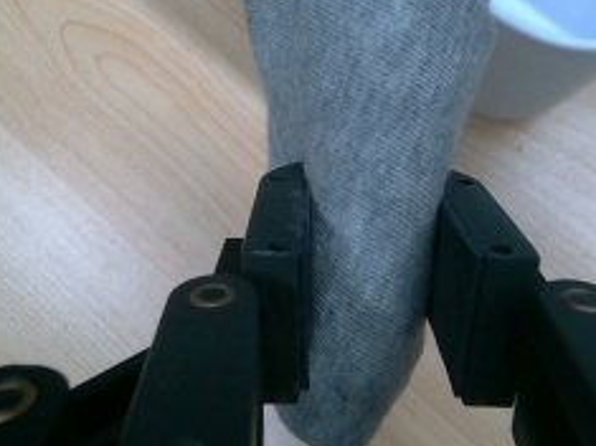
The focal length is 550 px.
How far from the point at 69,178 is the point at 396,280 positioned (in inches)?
6.69

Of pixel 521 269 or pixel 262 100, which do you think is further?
pixel 262 100

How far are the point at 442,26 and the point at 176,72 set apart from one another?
0.161 metres

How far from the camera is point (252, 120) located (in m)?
0.214

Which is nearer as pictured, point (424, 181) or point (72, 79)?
point (424, 181)

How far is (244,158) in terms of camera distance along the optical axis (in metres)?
0.213

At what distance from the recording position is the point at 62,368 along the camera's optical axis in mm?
212

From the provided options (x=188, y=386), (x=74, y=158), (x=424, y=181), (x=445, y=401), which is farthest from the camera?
(x=74, y=158)

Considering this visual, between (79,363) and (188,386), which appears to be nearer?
(188,386)

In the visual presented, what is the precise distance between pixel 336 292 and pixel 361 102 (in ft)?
0.100

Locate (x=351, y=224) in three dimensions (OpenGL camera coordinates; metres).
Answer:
(0.008, 0.000, -0.087)

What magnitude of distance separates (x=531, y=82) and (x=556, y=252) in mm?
72

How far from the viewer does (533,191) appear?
7.92 inches

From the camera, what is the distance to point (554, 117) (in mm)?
203

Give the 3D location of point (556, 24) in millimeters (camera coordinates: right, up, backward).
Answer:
(101, 77, -205)

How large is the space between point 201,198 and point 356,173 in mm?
136

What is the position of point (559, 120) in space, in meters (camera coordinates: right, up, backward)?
(0.099, 0.039, -0.203)

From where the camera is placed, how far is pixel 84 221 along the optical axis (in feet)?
0.710

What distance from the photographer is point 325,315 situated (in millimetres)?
90

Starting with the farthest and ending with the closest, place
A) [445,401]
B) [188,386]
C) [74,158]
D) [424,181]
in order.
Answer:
[74,158]
[445,401]
[424,181]
[188,386]

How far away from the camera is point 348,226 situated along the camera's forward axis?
87 millimetres

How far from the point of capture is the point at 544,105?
0.176 m

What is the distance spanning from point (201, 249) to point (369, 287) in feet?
0.433
